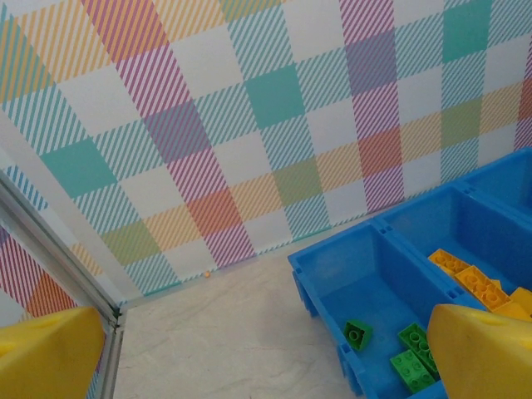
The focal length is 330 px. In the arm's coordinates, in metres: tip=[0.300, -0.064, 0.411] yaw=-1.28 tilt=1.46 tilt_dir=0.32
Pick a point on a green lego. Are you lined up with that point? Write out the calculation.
Green lego: pixel (407, 365)
Spot straight below the gripper: below the picture
Gap right in the picture: about 0.095 m
Gap up in the picture: about 0.175 m
Picture right, in the arm's axes = (cos(yaw), sin(yaw)) = (cos(-1.28), sin(-1.28)) = (0.287, -0.958)
Picture up, in the arm's axes = (-sin(yaw), cos(yaw)) = (0.958, 0.287)
Move = gap right * picture right + gap up * picture up = 0.095 * (0.287, -0.958) + 0.175 * (0.958, 0.287) = (0.195, -0.041) m
Goal = tip + move = (0.300, -0.064) + (0.195, -0.041) = (0.495, -0.105) m
Length of the move = sqrt(0.195^2 + (-0.041)^2) = 0.199 m
Lined up (within 0.02 m)? 0.199 >= 0.02, so no
